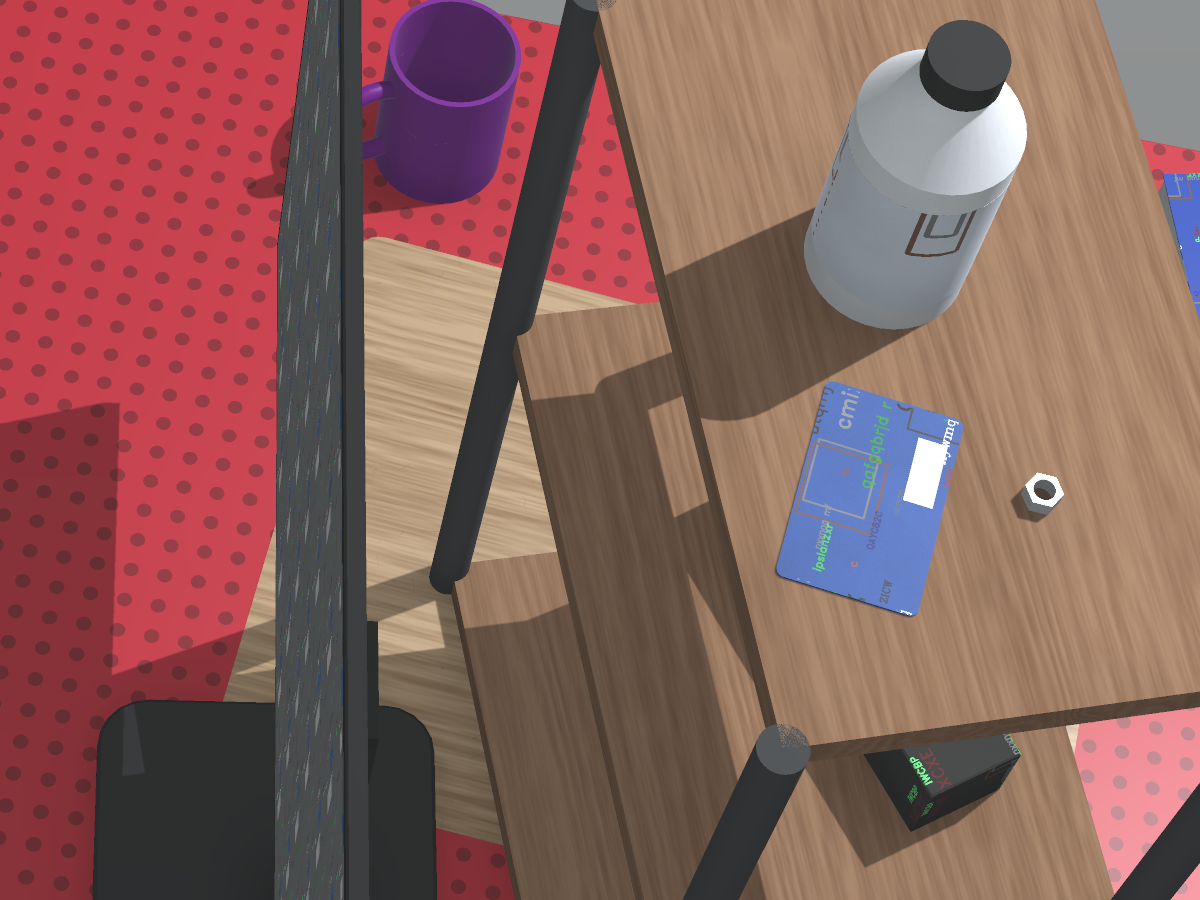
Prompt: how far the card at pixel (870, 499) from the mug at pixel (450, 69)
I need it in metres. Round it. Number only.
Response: 0.7

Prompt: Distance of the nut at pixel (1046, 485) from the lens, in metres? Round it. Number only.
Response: 1.3

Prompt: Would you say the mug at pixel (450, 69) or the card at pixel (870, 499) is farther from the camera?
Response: mug

